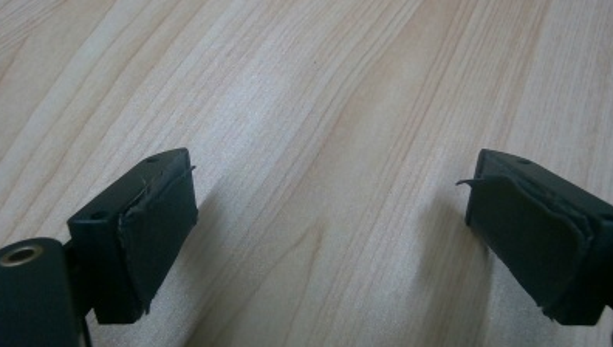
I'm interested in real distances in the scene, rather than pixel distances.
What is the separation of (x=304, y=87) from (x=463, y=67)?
0.198 feet

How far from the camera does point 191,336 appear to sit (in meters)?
0.087

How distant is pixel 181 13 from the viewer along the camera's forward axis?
0.136 meters

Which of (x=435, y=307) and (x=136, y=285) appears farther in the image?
(x=435, y=307)

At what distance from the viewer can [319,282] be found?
0.305 feet

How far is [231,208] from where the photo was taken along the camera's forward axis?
10.2 centimetres

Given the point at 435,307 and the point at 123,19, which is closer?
the point at 435,307

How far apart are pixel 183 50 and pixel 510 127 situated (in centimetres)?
12.1

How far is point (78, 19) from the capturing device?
135 millimetres

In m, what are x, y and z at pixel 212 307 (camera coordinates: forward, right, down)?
(0.090, -0.025, 0.036)

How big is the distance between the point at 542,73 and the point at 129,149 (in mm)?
149

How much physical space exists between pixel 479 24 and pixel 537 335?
0.113 metres

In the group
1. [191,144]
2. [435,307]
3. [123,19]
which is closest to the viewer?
[435,307]

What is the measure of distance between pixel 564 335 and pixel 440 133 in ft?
0.215

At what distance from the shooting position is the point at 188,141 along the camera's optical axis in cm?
11.1

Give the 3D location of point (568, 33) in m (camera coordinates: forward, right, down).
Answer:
(0.132, 0.104, -0.056)

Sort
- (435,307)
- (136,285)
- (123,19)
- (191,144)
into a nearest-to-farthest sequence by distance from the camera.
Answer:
1. (136,285)
2. (435,307)
3. (191,144)
4. (123,19)

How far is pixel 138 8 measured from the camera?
13.7 centimetres

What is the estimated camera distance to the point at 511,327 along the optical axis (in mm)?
89

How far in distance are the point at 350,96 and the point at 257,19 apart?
0.170 ft

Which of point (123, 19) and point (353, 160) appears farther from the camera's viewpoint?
point (123, 19)

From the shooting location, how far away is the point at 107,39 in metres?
0.130

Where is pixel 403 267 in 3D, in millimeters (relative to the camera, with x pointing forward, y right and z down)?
(95, 27, 27)
